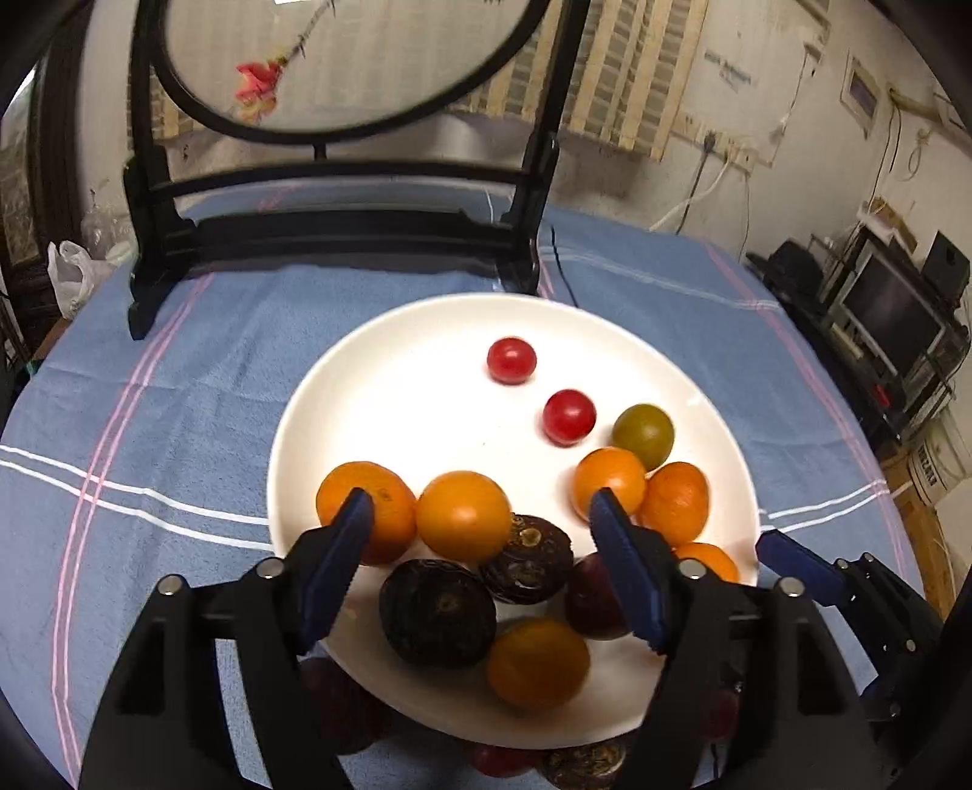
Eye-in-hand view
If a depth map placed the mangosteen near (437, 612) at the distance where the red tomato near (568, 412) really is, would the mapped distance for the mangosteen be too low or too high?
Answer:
Too high
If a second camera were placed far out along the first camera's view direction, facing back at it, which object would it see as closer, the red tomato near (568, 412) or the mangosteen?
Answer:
The red tomato
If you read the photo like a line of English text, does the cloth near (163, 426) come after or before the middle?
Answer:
Before
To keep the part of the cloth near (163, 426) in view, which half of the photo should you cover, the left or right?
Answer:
Right
